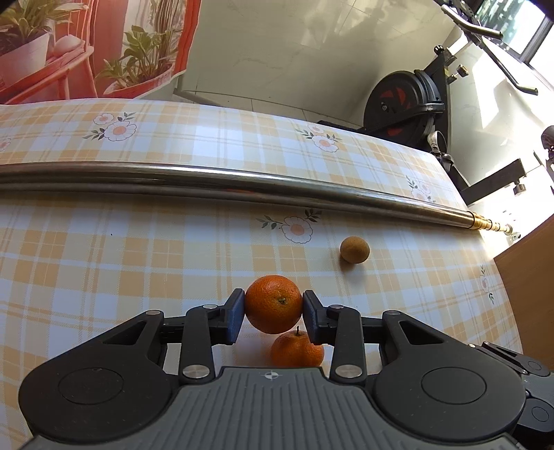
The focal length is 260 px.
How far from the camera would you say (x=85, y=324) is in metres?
0.141

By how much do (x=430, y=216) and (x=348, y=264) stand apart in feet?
0.534

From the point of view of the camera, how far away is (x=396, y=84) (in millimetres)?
998

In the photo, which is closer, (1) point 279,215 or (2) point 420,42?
(1) point 279,215

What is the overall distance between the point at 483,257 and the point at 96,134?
1.992ft

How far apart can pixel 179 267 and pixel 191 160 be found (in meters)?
0.119

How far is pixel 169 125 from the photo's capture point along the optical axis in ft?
0.895

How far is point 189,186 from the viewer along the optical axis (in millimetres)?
211

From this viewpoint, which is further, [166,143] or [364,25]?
[364,25]

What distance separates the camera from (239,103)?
119.5 centimetres

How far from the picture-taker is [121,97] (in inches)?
25.94

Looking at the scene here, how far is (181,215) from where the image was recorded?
0.701ft

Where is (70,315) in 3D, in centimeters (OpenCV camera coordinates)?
(-14.6, 6.0, 13.9)

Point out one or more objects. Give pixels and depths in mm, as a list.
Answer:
- checked tablecloth (104, 260): 170 mm
- orange (274, 304): 139 mm

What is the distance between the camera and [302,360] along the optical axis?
6.00 inches

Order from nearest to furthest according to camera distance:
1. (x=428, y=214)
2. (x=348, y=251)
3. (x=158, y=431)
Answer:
(x=158, y=431) < (x=348, y=251) < (x=428, y=214)

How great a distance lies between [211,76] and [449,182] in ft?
3.765

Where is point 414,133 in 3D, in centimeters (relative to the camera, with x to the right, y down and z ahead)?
(61.1, -43.0, 92.7)
